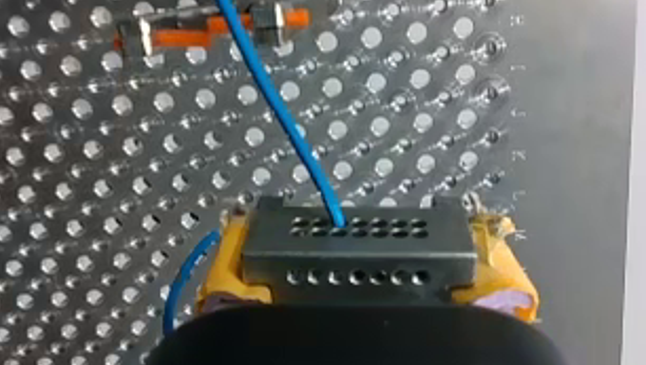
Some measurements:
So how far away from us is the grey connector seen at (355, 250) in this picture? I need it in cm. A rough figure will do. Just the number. 12
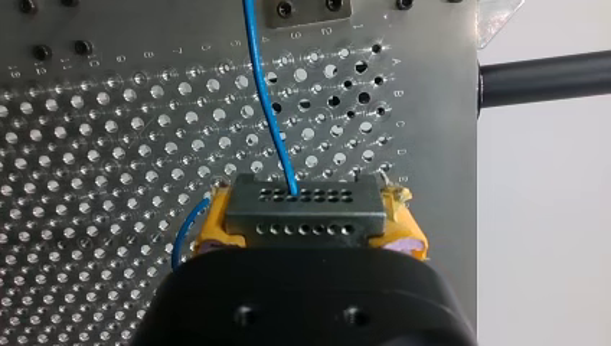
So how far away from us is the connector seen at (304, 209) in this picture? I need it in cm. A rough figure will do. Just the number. 12
